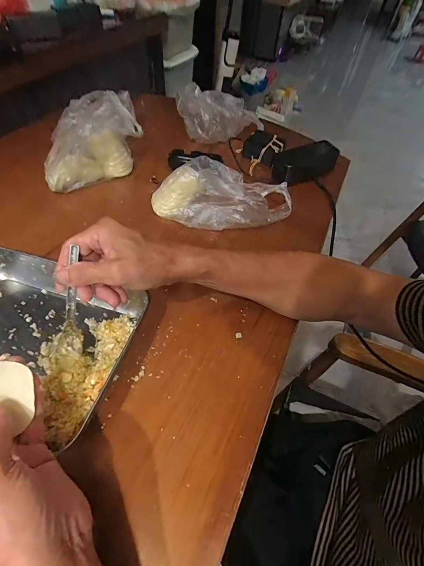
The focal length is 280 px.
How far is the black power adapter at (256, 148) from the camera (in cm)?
63.0
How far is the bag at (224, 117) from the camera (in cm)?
60.3
